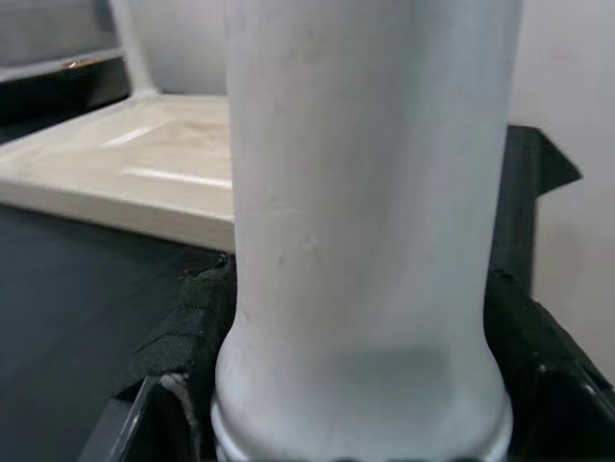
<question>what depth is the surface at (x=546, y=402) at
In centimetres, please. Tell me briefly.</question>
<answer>6.1 cm or so.</answer>
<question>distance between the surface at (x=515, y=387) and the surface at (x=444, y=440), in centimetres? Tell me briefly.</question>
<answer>They're about 1.8 cm apart.</answer>
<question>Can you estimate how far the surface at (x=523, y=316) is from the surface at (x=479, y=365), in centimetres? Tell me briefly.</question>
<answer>~1.5 cm</answer>
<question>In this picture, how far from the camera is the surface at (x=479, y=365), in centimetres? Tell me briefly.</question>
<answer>It's roughly 6.3 cm from the lens.</answer>
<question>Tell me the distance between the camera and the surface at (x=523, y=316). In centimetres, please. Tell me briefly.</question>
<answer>The surface at (x=523, y=316) sits about 7.1 cm away.</answer>
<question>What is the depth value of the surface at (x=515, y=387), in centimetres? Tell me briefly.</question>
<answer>I'd estimate 6.7 cm.</answer>
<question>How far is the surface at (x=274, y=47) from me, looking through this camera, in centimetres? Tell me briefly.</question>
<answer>I'd say 5.4 cm.</answer>
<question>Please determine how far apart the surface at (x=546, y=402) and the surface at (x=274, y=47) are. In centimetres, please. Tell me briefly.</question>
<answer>They're about 6.8 cm apart.</answer>
